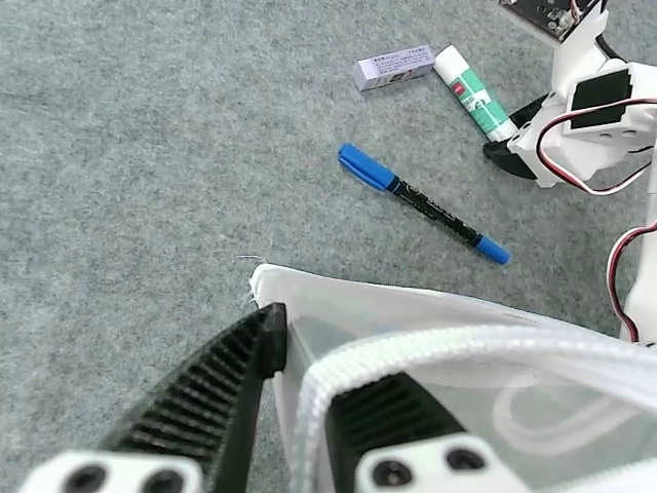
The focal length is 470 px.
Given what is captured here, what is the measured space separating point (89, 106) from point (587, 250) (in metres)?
0.328

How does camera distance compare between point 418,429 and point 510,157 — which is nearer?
point 418,429

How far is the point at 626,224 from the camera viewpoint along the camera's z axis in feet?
1.093

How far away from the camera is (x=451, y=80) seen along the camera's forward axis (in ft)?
1.010

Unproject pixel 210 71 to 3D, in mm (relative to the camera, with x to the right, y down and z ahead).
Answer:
(-61, -100, 274)

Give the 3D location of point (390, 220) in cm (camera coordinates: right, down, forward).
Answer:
(4.7, -1.3, 29.0)

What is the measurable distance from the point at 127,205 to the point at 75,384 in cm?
9.6

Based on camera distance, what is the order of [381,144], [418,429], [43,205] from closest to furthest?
1. [418,429]
2. [43,205]
3. [381,144]

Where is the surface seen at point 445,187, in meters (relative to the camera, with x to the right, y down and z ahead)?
(0.084, -0.035, 0.301)

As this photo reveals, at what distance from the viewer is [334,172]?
28.5 centimetres

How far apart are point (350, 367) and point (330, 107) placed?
0.218m

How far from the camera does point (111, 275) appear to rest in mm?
249

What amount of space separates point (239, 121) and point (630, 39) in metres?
0.308

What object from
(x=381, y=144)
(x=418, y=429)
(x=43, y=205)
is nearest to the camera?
(x=418, y=429)

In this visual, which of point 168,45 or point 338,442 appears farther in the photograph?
point 168,45

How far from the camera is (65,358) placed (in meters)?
0.240

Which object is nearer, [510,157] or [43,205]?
[43,205]

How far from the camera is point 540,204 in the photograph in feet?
1.040

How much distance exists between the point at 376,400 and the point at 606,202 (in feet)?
1.015

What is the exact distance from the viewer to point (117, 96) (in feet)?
0.853

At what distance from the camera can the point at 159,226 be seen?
0.257 meters

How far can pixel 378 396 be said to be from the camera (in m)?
0.098

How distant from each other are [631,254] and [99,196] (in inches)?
14.02
